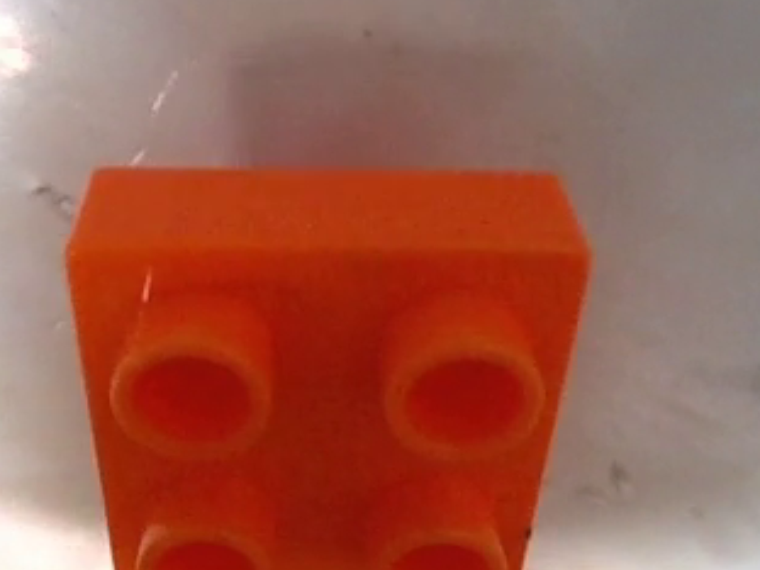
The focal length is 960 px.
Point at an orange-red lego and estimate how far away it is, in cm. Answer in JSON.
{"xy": [330, 351], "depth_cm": 6.0}
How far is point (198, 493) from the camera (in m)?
0.065
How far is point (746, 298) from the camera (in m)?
0.084
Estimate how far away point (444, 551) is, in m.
0.067
